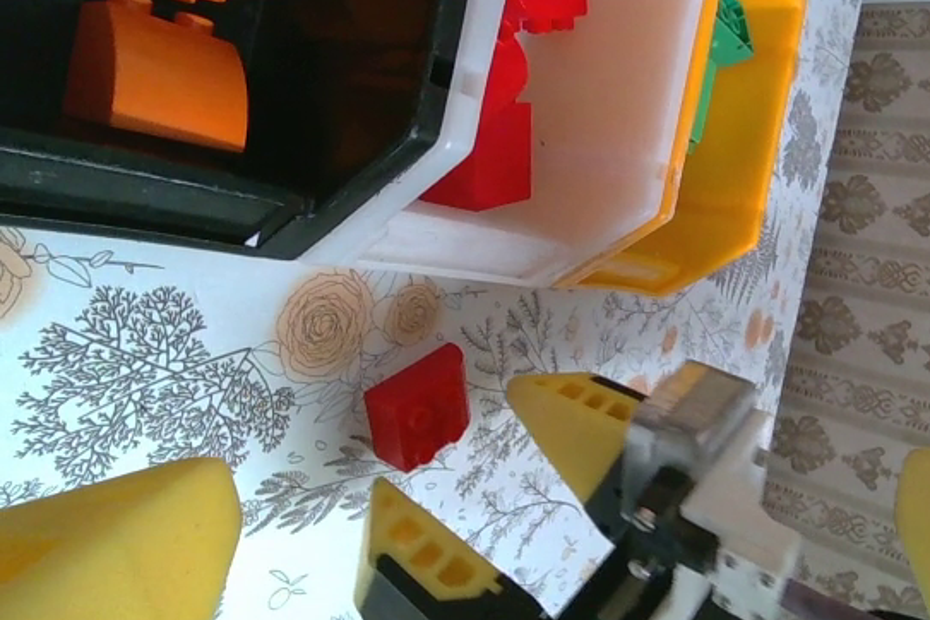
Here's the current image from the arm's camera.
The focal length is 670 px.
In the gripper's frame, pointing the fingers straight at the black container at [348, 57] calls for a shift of 5.6 cm to the left and 3.8 cm up.
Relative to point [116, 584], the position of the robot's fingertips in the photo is higher.
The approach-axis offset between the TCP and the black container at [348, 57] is 10.9 cm.
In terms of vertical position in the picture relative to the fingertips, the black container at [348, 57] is further up.
